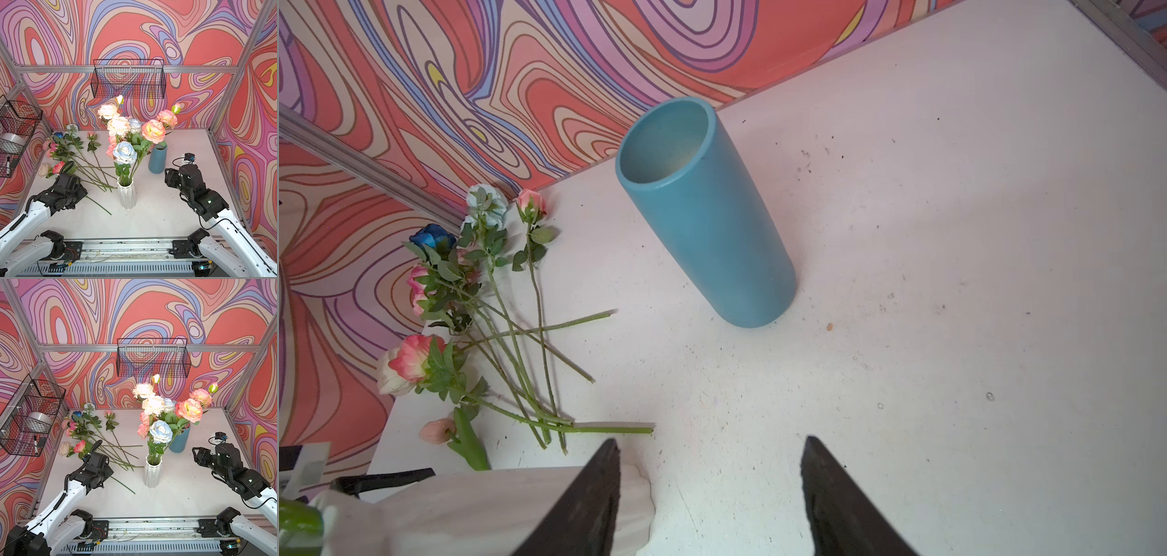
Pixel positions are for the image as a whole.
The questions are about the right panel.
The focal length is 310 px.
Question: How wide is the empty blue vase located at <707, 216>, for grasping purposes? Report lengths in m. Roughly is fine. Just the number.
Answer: 0.08

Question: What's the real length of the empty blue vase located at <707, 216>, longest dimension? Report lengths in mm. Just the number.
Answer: 219

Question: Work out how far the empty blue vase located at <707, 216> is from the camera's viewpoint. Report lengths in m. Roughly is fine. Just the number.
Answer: 0.20

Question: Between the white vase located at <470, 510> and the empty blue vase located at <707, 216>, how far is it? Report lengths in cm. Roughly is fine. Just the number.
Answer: 22

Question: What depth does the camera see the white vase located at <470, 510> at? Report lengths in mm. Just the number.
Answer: 184

